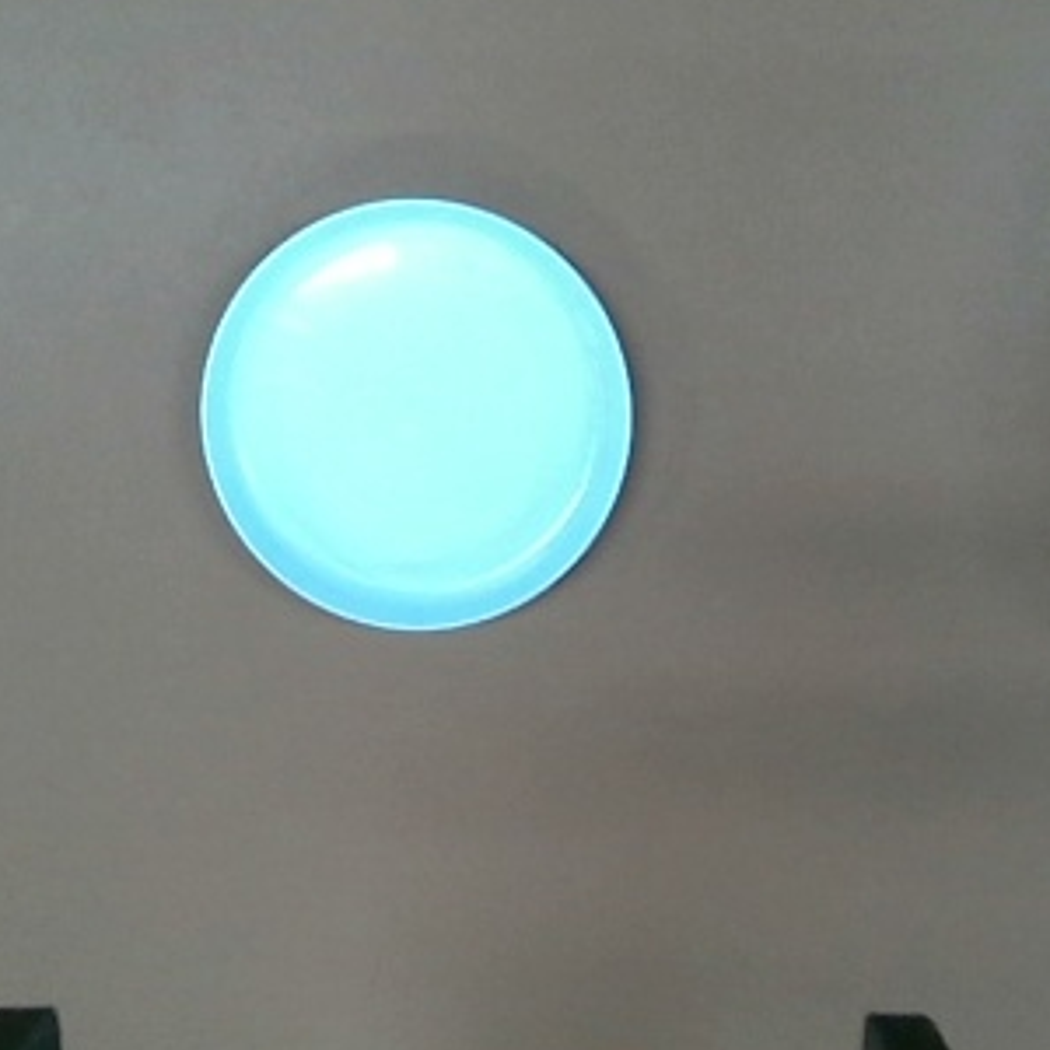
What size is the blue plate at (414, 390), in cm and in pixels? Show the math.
Actual size ~ 18.5 cm
Edge pixels: (418, 201), (418, 628)
Apparent size = 628 - 201 = 427 px
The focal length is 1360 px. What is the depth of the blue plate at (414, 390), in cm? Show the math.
Depth = focal length * actual size / apparent size = 1360 * 18.5 / 427 = 58.9 cm
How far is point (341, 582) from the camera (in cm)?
60.7
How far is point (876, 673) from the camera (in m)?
0.63
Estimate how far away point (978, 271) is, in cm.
59.6
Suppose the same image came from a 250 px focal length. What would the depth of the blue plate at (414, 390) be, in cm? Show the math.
Depth = focal length * actual size / apparent size = 250 * 18.5 / 427 = 10.8 cm
